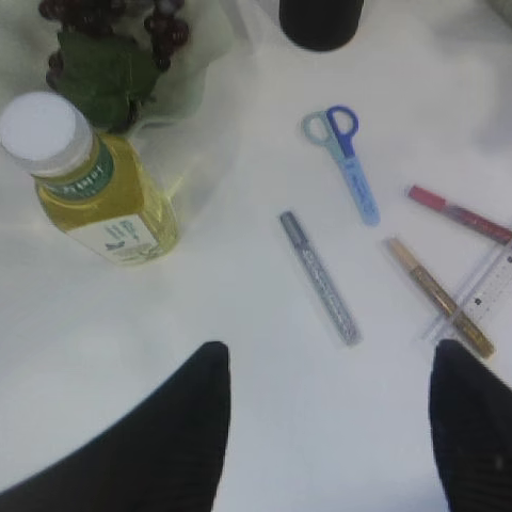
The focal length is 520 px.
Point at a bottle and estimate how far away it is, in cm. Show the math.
Position in the image: (97, 194)
Edges: (43, 207), (132, 147)
Size in pixels = √((132 − 43)² + (207 − 147)²) = 107 px
Real size ≈ 6.4 cm
Depth = focal length × real size ÷ size in pixels = 520 × 6.4 ÷ 107 = 31.1 cm
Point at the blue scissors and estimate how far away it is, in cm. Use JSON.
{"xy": [336, 141], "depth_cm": 49.1}
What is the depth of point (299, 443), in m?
0.42
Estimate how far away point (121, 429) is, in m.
0.08
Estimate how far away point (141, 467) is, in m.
0.07
